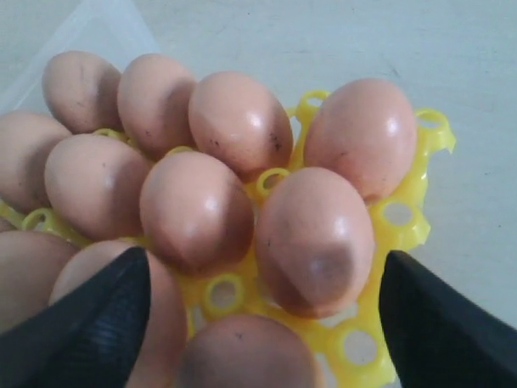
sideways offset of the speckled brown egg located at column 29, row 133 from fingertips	0.11 meters to the left
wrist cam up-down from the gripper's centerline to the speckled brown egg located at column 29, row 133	0.02 meters up
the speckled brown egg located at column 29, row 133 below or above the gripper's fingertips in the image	above
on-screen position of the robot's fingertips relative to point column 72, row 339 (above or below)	above
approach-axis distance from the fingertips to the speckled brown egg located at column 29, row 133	0.09 meters
